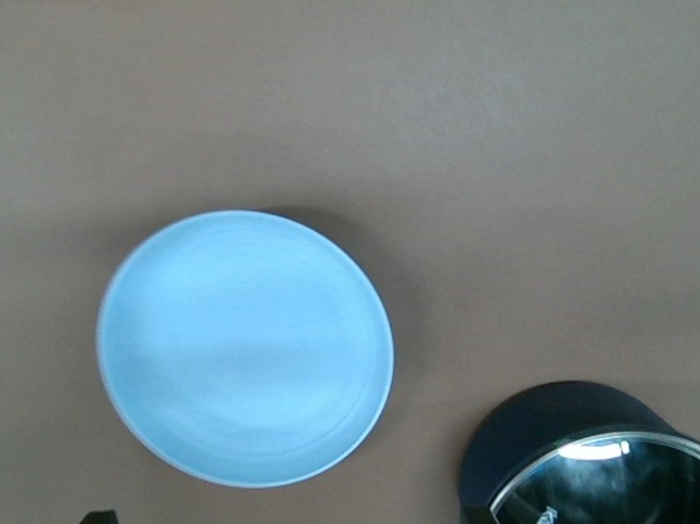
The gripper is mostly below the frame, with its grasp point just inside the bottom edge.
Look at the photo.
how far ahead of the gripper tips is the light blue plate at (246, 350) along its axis Around 10.0 in to go.
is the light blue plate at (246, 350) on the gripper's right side nope
